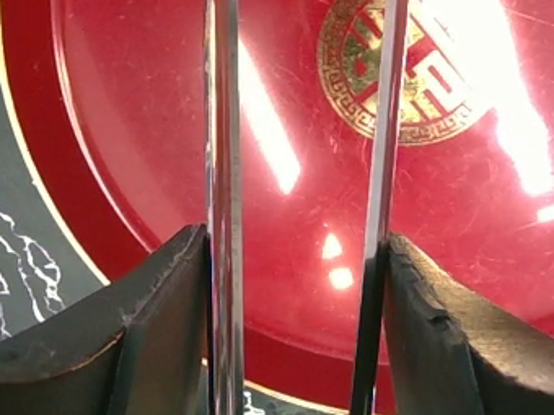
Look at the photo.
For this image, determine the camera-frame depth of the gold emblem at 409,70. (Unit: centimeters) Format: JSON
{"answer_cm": 23.5}
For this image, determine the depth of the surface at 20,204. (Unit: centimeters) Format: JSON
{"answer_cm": 28.7}
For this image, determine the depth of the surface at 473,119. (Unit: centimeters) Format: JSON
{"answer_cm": 23.9}
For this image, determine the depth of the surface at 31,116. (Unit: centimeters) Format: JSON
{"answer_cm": 24.5}
